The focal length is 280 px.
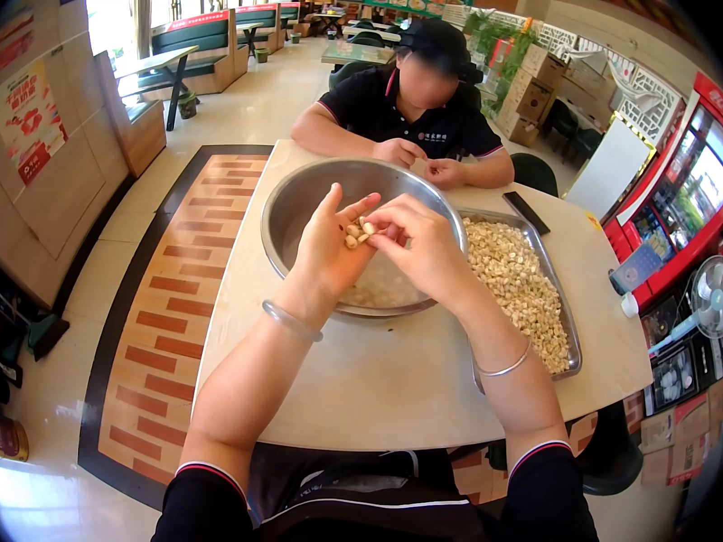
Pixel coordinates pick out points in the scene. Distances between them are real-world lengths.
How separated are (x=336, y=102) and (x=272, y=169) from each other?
0.860 feet

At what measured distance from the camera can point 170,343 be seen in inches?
38.53

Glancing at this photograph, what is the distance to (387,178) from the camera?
0.46 m

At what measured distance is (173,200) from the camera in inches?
105.43

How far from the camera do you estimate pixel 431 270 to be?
0.26 m

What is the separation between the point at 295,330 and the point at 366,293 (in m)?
0.17

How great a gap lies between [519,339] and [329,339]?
0.861ft

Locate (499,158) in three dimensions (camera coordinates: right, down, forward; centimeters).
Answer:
(38.8, -31.0, 65.7)

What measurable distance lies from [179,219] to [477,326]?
1.64 m

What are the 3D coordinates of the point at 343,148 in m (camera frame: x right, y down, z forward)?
(-0.039, -0.283, 0.598)

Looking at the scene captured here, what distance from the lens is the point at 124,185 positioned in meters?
1.35

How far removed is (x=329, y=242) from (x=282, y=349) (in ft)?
0.38

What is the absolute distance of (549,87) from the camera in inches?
77.10

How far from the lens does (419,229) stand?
0.26 m

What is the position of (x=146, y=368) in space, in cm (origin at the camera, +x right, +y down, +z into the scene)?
(-92.8, 42.8, 88.0)

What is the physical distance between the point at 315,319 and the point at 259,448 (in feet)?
1.47

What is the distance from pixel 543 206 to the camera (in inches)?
27.57

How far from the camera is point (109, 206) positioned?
51.01 inches
